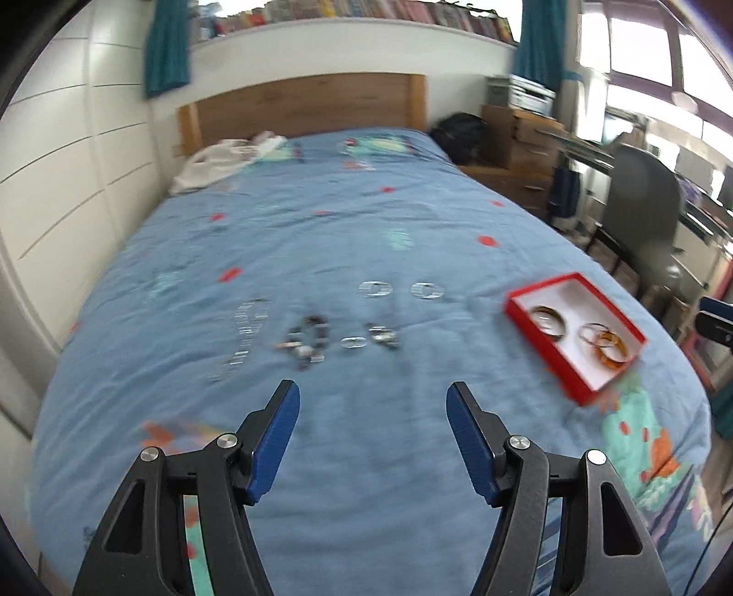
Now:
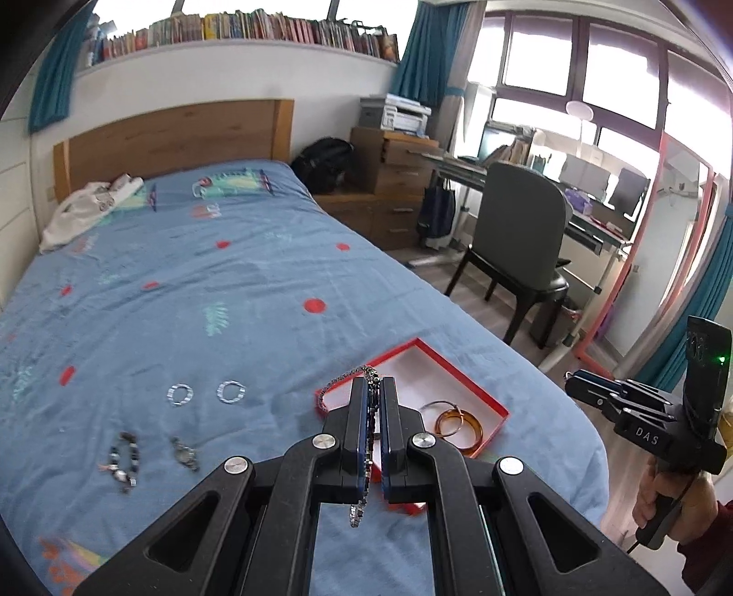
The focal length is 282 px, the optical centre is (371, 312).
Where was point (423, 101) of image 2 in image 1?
[544, 84]
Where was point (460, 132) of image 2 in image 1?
[581, 116]
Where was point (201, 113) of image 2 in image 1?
[336, 82]
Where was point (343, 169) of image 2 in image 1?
[478, 143]
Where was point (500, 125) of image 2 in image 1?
[618, 112]
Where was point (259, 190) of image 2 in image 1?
[405, 153]
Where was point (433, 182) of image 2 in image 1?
[560, 163]
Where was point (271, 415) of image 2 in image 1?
[465, 311]
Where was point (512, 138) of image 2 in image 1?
[630, 125]
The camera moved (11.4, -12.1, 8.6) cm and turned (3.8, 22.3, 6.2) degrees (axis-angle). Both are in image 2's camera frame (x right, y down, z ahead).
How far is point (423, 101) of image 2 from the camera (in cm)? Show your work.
Match in image 1: (544, 84)
Lens distortion: too large to triangulate
Estimated depth ~ 162.6 cm
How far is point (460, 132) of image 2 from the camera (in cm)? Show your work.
Match in image 1: (581, 116)
Lens distortion: too large to triangulate
Estimated depth ~ 165.4 cm
